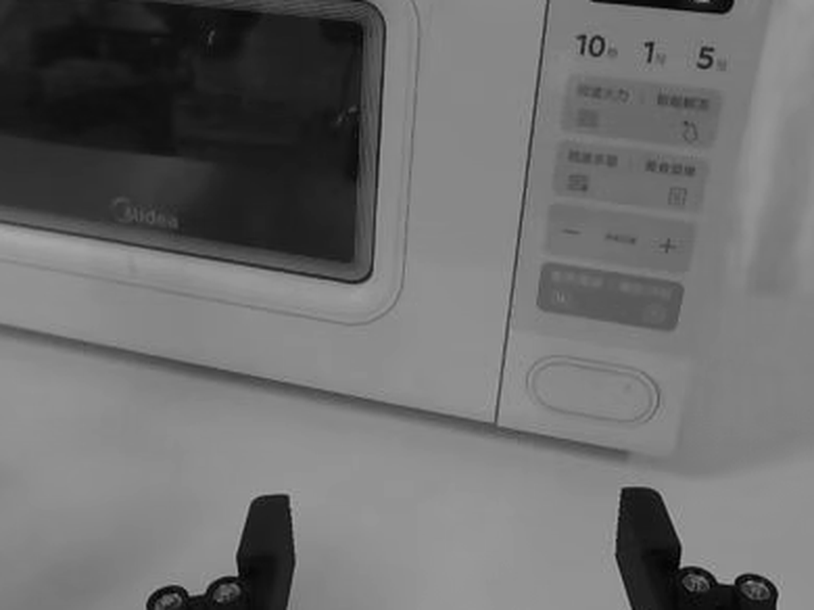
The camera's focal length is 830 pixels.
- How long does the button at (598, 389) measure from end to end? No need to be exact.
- 6 centimeters
